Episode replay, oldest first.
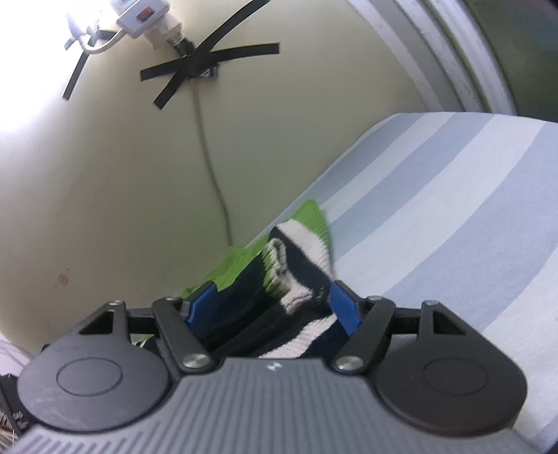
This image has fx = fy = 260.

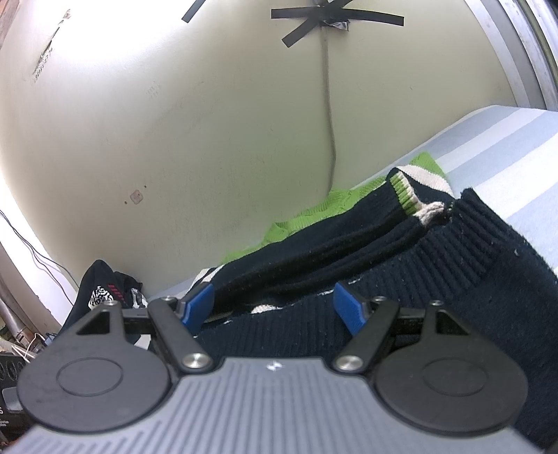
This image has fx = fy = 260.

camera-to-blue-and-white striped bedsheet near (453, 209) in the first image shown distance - 13.0 centimeters
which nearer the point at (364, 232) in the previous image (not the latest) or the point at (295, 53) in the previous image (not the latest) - the point at (364, 232) in the previous image (not the latest)
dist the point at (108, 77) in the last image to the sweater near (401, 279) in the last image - 60.1 centimeters
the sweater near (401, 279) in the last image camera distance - 12.3 centimeters
